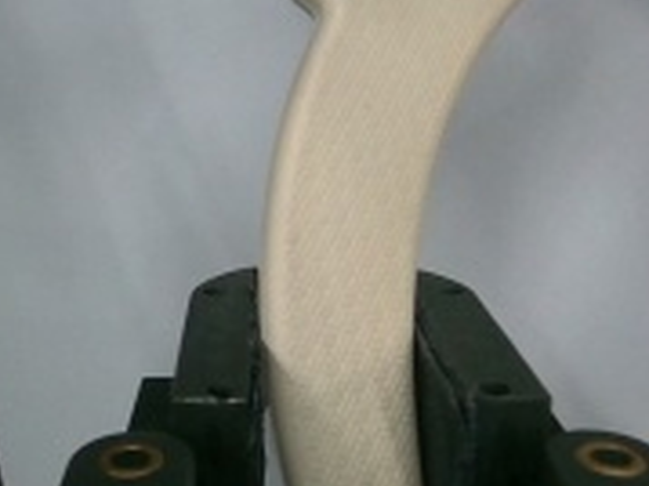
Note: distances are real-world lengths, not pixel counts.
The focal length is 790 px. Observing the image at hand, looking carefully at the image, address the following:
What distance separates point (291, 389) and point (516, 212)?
0.075 meters

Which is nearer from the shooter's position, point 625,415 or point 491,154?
point 625,415

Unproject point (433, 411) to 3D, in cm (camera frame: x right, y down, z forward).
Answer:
(1.0, 1.6, 7.4)

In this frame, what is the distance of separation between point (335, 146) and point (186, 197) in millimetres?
64

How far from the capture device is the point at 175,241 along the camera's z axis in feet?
0.441

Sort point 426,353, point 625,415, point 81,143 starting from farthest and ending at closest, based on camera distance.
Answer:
point 81,143
point 625,415
point 426,353

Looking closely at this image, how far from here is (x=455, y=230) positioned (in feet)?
0.450

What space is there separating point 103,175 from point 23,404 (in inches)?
1.72

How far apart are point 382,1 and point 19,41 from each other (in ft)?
0.325

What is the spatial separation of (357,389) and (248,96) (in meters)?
0.086

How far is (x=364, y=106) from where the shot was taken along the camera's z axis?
3.21 inches

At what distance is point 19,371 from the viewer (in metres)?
0.122

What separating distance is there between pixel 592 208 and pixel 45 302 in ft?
0.310

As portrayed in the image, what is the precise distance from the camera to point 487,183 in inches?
5.59

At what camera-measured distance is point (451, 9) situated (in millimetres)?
87

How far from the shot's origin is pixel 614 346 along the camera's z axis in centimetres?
12.7

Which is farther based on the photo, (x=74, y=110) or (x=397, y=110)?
(x=74, y=110)

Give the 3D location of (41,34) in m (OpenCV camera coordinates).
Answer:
(-0.057, -0.042, 0.157)

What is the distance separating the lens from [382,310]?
79 millimetres

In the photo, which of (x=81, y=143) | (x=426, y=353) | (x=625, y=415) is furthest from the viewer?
(x=81, y=143)

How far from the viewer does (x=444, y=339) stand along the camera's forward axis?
7.7 centimetres

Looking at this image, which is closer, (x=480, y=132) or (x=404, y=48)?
(x=404, y=48)

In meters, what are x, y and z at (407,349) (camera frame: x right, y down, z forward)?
(0.008, 0.011, 0.079)
